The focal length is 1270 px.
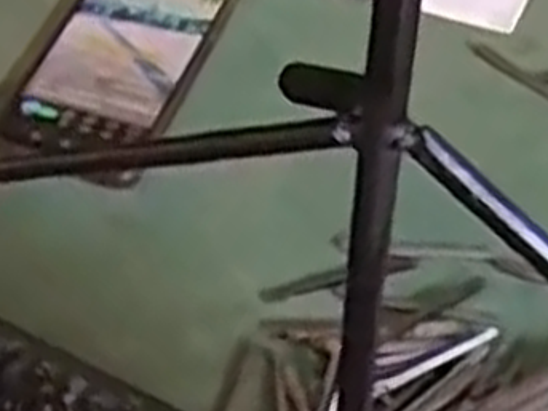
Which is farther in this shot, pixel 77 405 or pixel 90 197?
pixel 90 197

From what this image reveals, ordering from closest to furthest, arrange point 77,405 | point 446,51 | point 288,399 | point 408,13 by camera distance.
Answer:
point 408,13 → point 77,405 → point 288,399 → point 446,51

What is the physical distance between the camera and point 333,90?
27.9cm

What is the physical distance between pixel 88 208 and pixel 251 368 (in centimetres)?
10.3

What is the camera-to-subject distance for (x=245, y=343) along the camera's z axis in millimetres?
515

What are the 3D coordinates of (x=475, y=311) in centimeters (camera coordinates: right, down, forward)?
(8.2, 4.3, 52.4)

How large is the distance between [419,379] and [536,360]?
0.158ft

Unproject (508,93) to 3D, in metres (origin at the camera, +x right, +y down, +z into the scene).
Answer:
(0.110, -0.052, 0.608)

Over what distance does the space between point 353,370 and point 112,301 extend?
19.0 centimetres

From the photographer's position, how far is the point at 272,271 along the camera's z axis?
0.53m

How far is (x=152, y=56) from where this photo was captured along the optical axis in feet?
2.00

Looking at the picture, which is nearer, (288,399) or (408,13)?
(408,13)

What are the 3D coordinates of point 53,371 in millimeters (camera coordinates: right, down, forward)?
(-72, 55, 410)

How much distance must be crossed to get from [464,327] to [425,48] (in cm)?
16.4

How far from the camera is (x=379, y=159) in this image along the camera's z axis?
28.5 cm

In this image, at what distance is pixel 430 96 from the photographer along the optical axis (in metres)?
0.60

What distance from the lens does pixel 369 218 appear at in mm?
298

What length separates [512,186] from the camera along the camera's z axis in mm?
565

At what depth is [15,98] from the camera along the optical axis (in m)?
0.61

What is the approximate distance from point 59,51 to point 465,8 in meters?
0.20

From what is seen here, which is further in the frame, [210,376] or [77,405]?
[210,376]

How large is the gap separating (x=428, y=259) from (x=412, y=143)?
10.63 inches

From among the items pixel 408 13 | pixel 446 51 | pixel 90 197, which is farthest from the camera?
pixel 446 51
